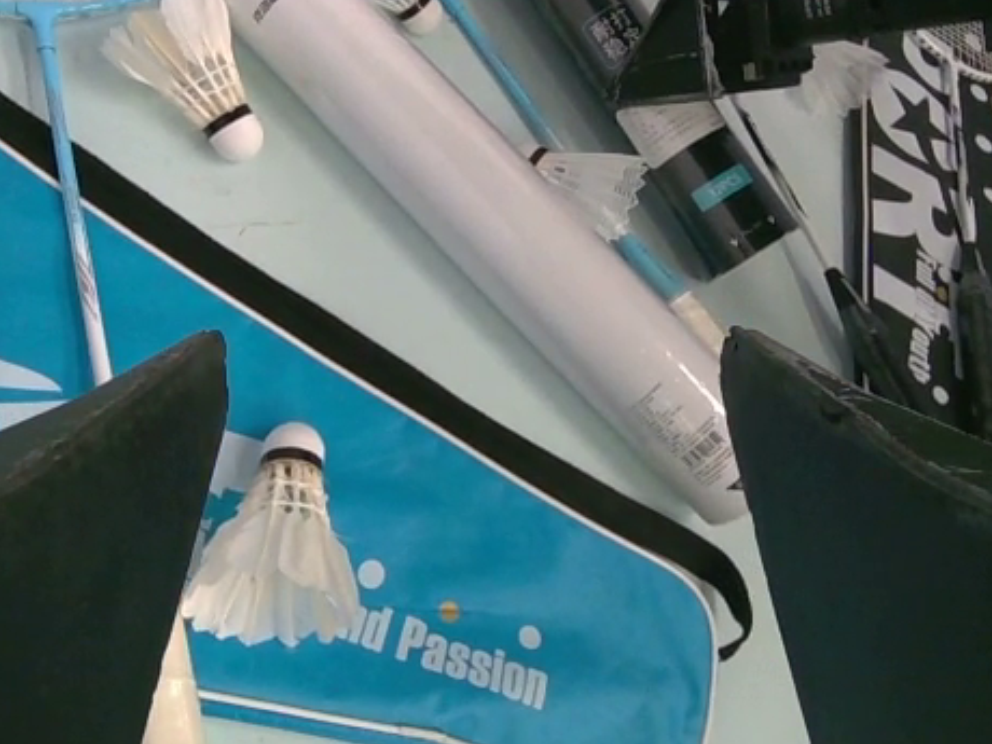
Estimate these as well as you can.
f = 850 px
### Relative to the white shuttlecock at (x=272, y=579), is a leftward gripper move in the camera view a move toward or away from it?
toward

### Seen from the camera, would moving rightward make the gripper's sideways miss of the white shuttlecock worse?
yes

